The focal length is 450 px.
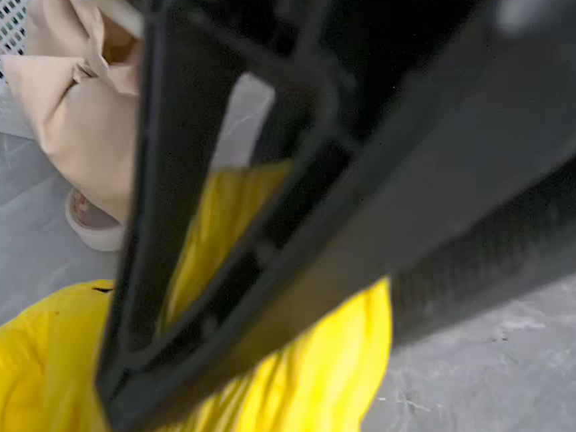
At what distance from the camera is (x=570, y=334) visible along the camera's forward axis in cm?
30.3

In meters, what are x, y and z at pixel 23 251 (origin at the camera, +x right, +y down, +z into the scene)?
(-0.257, 0.032, 0.402)

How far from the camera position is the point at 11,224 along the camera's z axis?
0.43 metres

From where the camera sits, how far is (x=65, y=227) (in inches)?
16.31

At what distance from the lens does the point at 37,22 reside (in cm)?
39.6

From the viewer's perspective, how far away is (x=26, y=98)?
319mm

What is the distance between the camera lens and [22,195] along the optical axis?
45.0 centimetres

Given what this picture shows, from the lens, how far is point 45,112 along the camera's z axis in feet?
1.05

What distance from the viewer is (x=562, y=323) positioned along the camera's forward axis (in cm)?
30.8

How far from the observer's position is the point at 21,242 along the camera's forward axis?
0.41 metres
